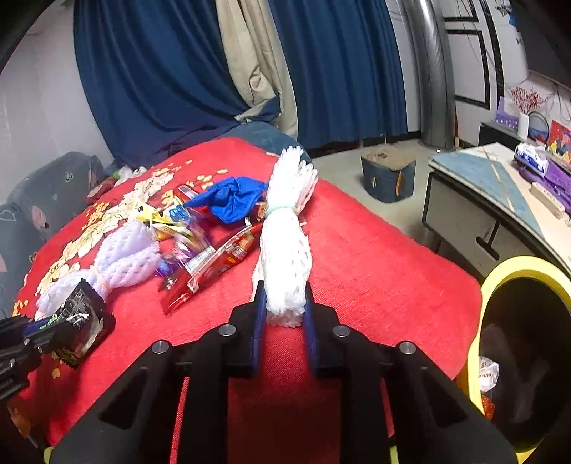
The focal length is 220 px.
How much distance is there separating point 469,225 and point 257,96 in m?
1.462

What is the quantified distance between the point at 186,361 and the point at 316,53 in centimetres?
191.3

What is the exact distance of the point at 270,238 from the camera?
0.410 ft

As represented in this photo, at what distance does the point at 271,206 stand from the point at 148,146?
1.576 m

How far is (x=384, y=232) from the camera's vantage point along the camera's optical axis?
0.168m

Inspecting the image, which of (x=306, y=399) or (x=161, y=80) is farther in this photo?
(x=161, y=80)

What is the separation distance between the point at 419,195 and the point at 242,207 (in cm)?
129.7

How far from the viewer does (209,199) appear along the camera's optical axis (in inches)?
7.92

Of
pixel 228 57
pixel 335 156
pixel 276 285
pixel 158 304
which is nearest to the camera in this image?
pixel 276 285

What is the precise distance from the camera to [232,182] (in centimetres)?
21.0

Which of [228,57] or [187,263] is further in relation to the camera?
[228,57]

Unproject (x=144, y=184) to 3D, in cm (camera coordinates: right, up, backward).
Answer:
(-31.9, 11.5, -41.7)

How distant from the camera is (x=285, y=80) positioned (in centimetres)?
137.1

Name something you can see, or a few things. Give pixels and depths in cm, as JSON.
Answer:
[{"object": "beige curtain", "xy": [250, 54], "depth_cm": 113.6}]

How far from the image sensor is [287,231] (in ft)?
0.409

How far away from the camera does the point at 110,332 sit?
12.7 cm

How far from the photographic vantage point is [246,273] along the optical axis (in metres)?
0.161

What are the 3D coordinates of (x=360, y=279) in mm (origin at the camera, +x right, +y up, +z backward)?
(50, -29, -134)
